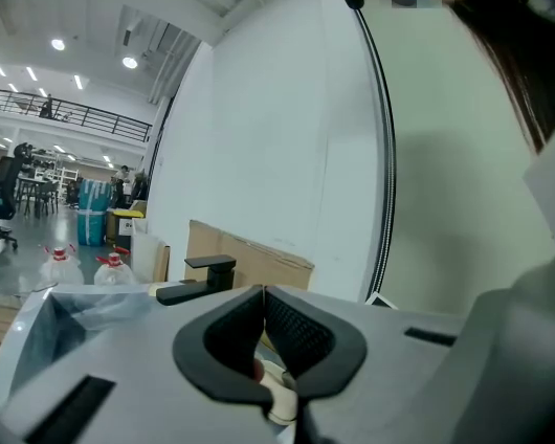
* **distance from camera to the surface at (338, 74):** 10.3 inches
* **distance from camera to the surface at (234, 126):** 20.9 inches
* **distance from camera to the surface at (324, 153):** 11.5 inches
